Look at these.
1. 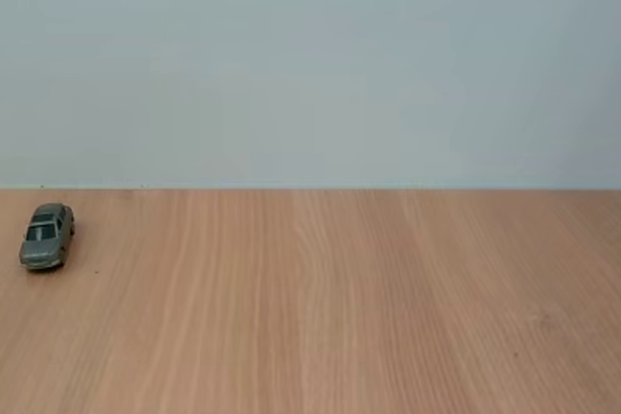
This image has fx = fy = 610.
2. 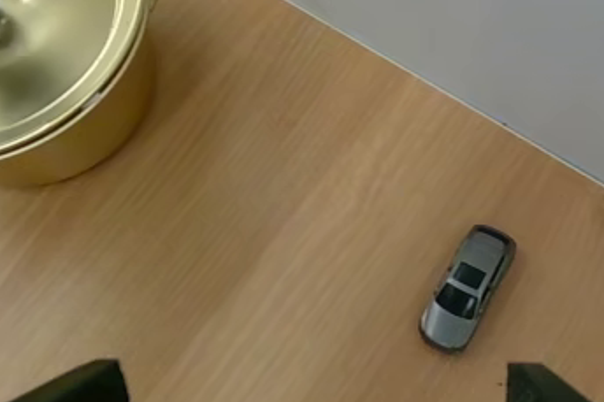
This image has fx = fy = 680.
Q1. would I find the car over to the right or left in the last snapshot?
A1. right

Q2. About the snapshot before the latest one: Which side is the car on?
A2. left

